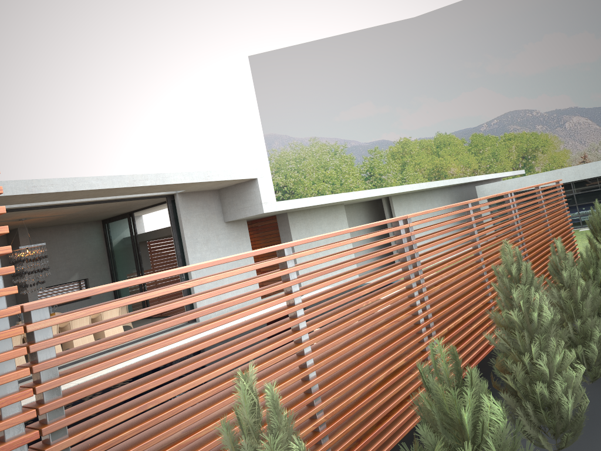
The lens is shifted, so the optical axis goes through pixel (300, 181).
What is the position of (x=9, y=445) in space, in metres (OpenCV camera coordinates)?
(-1.15, 1.04, 2.04)

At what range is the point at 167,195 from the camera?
13.1 meters

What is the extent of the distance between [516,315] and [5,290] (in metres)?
4.18

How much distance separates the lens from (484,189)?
25.5m

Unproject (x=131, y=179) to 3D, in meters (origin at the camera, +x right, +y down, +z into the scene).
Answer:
(-3.40, -0.04, 10.44)

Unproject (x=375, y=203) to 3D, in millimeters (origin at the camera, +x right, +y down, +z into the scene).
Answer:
(3455, 986, 23761)

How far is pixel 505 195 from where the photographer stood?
312 inches

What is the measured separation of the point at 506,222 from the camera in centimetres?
744

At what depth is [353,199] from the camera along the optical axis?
55.0ft

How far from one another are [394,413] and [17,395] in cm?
303

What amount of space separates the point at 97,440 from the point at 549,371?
384 cm

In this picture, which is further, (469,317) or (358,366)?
(469,317)

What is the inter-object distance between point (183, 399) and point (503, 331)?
3.25 m

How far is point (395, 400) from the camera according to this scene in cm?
428

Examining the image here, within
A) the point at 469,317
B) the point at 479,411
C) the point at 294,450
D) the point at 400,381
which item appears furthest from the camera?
the point at 469,317

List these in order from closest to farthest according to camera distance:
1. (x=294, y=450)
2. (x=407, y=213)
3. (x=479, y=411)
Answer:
(x=294, y=450)
(x=479, y=411)
(x=407, y=213)

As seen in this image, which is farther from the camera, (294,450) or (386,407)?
(386,407)

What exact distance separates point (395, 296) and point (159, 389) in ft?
8.27

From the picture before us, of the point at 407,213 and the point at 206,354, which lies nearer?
the point at 206,354

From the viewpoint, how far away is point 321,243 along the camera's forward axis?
57.2 feet

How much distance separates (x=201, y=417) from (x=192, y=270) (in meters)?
0.78

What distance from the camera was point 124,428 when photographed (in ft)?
8.16

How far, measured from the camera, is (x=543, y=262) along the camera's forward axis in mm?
8667
